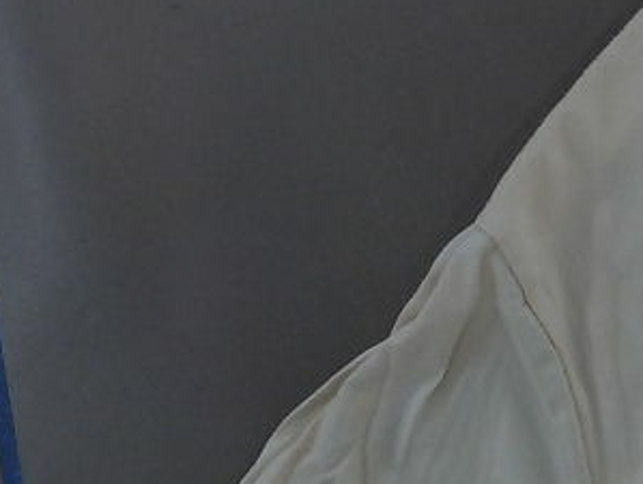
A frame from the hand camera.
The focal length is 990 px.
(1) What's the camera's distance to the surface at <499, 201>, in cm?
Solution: 33.7
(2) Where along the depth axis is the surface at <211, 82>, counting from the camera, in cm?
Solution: 39.4
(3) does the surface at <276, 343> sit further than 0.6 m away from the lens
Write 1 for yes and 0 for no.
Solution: 0
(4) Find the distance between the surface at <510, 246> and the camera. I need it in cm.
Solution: 33.1
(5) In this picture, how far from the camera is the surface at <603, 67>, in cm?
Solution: 33.4
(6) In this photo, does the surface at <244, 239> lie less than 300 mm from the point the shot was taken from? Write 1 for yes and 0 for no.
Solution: 0
